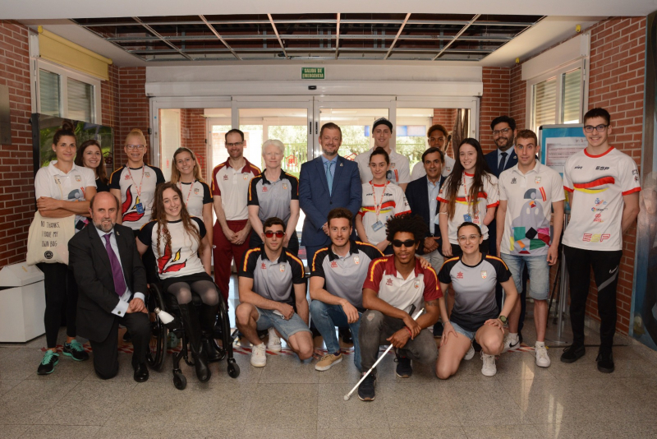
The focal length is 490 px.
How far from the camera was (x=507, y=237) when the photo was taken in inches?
145

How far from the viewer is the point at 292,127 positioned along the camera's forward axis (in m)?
6.80

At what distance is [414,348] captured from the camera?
3268 mm

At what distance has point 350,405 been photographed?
2.94 meters

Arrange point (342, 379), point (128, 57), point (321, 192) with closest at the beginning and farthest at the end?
1. point (342, 379)
2. point (321, 192)
3. point (128, 57)

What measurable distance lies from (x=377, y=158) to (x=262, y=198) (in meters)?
1.04

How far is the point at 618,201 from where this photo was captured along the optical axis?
3.43m

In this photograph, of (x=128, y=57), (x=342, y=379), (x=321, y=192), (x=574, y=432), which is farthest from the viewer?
(x=128, y=57)

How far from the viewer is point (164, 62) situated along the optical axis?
646cm

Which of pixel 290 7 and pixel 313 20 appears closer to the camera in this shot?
pixel 290 7

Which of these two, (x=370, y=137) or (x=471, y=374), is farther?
(x=370, y=137)

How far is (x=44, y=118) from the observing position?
4.64 m

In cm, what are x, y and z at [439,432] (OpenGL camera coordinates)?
(60, -115, -263)

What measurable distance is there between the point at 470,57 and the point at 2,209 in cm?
548

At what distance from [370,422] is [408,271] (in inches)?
40.8

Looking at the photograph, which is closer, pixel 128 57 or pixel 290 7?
pixel 290 7

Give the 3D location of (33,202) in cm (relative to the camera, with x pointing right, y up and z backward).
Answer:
(-300, 17, -494)

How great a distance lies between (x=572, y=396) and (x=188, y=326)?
2.49 meters

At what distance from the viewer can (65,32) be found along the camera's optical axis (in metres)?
5.16

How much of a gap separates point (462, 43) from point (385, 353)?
4287 mm

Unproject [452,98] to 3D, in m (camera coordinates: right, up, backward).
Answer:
(1.73, 1.68, -6.73)

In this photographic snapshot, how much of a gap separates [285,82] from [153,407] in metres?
4.71

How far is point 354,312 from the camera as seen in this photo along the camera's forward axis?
329cm
